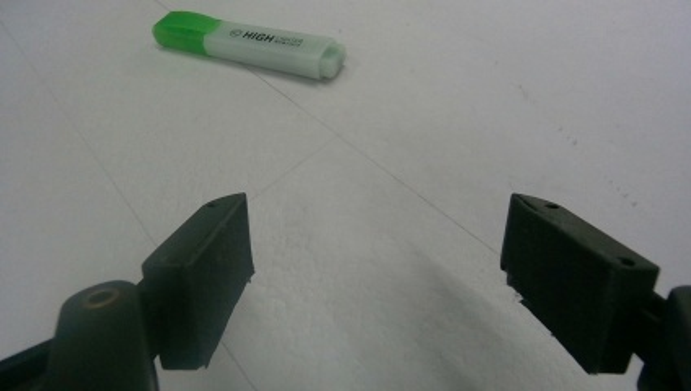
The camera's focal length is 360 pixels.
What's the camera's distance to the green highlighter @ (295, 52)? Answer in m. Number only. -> 0.188
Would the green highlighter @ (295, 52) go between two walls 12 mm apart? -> No.
